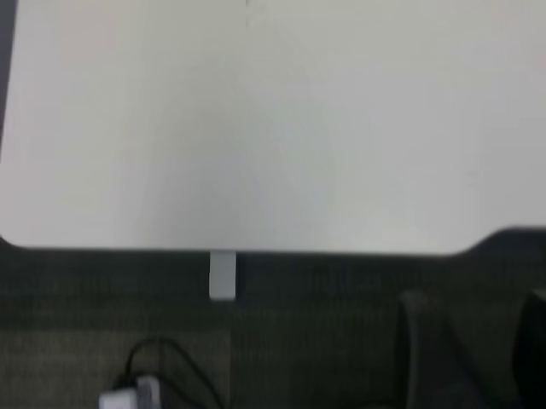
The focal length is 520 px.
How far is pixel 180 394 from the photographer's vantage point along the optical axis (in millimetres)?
1318

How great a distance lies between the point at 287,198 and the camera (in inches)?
18.34

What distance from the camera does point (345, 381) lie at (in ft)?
4.286

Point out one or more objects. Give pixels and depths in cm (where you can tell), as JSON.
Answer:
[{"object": "white bracket", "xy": [222, 273], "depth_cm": 134.0}, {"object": "cable", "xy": [182, 350]}]

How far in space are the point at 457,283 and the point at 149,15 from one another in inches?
42.56

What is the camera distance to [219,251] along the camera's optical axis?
462mm

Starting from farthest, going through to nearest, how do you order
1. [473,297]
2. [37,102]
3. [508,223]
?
[473,297] > [37,102] > [508,223]

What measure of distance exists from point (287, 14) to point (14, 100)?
0.871 ft

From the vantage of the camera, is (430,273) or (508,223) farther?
(430,273)

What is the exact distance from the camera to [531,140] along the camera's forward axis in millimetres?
473

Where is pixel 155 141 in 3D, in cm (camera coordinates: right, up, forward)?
(-11.2, 6.4, 47.8)

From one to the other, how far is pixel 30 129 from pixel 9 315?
1.049m

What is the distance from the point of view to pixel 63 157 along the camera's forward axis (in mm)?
477

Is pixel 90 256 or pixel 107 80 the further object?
pixel 90 256

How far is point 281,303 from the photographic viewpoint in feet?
4.406

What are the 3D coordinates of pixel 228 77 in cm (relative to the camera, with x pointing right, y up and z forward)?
(-4.7, 12.5, 48.9)

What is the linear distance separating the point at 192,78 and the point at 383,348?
1011mm

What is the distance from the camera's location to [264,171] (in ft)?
1.545
